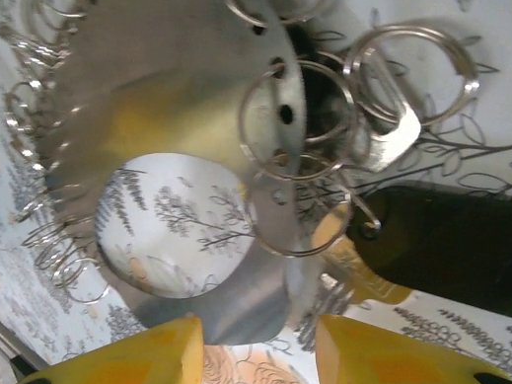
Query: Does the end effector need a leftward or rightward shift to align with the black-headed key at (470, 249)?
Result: right
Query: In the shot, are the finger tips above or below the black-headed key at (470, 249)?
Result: below
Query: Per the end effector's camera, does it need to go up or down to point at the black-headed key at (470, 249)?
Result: up
